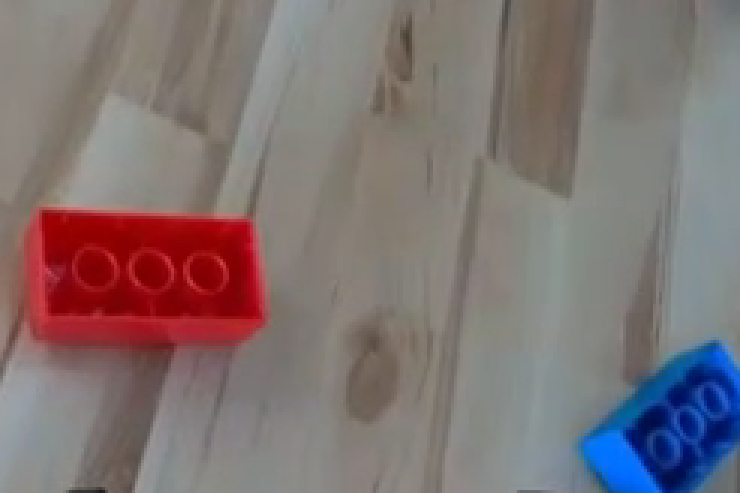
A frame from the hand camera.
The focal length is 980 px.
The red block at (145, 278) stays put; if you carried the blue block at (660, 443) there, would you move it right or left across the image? Left
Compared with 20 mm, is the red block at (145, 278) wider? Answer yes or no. Yes
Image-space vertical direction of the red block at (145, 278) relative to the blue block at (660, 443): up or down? Up
